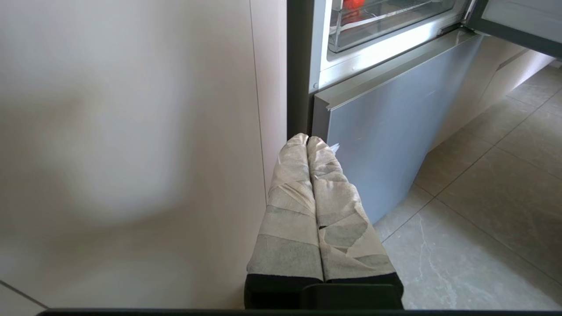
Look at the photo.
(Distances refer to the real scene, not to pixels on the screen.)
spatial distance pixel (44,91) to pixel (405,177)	1082 millimetres.
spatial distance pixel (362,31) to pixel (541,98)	1996 millimetres.
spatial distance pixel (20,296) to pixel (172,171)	291 millimetres.
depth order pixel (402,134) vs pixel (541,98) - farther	Pixel (541,98).
